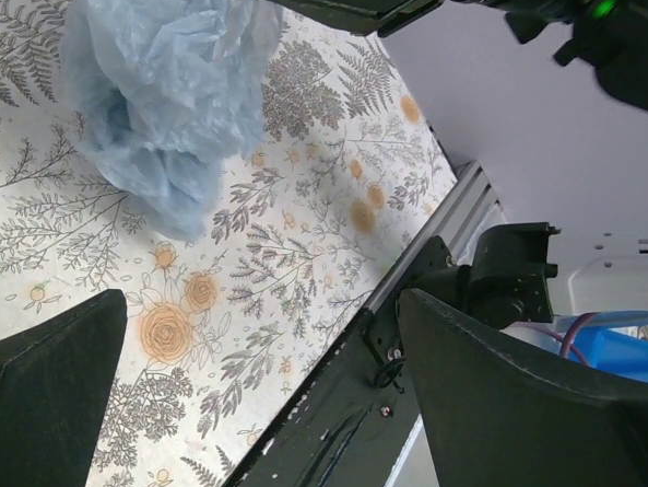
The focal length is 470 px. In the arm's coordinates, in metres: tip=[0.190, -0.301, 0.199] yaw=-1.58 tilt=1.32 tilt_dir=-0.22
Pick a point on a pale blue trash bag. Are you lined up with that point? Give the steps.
Pale blue trash bag: pixel (171, 38)
Where the gripper would land, going straight down: (73, 352)
Gap right in the picture ≈ -0.027 m (as if seen from straight overhead; perspective puts the point's pixel right of the landing spot)
Gap up in the picture ≈ 0.109 m
Picture right, in the arm's axes = (cos(yaw), sin(yaw)) = (cos(-1.58), sin(-1.58)) = (-0.009, -1.000)
Picture up, in the arm's axes = (-sin(yaw), cos(yaw)) = (1.000, -0.009)
Move = gap right * picture right + gap up * picture up = -0.027 * (-0.009, -1.000) + 0.109 * (1.000, -0.009) = (0.109, 0.026) m
Goal = tip + move = (0.190, -0.301) + (0.109, 0.026) = (0.299, -0.275) m
Distance to move = sqrt(0.109^2 + 0.026^2) = 0.112 m
Lined up (within 0.02 m)? 0.112 >= 0.02, so no
